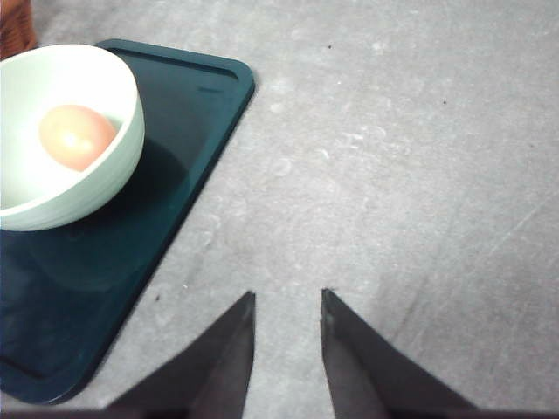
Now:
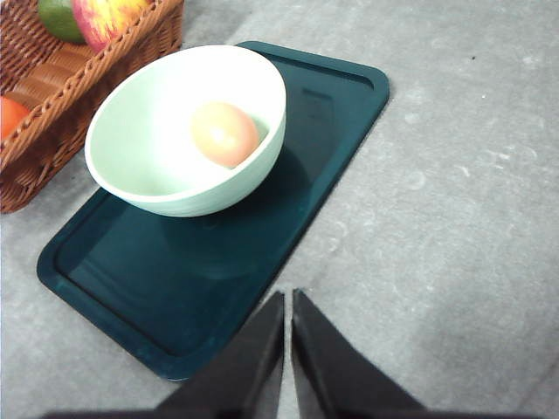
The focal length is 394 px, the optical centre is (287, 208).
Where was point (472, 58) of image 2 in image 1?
[329, 46]
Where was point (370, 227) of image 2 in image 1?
[242, 216]
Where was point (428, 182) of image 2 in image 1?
[293, 167]
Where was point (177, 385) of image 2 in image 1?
[48, 407]
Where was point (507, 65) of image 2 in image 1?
[358, 52]
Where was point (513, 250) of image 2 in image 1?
[368, 221]
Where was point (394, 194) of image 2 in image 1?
[263, 181]
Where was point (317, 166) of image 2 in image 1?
[187, 161]
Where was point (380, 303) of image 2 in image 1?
[253, 288]
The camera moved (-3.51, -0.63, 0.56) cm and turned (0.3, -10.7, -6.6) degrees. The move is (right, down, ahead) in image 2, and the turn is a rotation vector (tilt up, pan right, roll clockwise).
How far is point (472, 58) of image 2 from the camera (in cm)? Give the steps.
Match in image 1: (329, 46)
Lens distortion: small
With the camera's turn undone = (329, 46) rotated by (-0.3, 10.7, 6.6) degrees = (425, 52)
Disparity in x = 425 - 472 = -47 px
Pixels from centre = 425 - 287 = 138 px
Depth = (focal length * move right - pixels from centre * move ahead) / disparity = (394 * (-3.51) - 138 * 0.56) / (-47) = (-1382.94 - 77.28) / (-47) = -1460.22 / (-47) = 31.1 cm
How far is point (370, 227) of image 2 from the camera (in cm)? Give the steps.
Match in image 1: (242, 216)
Lens distortion: small
With the camera's turn undone = (242, 216) rotated by (-0.3, 10.7, 6.6) degrees = (315, 217)
Disparity in x = 315 - 370 = -55 px
Pixels from centre = 315 - 287 = 28 px
Depth = (focal length * move right - pixels from centre * move ahead) / disparity = (394 * (-3.51) - 28 * 0.56) / (-55) = (-1382.94 - 15.68) / (-55) = -1398.62 / (-55) = 25.4 cm
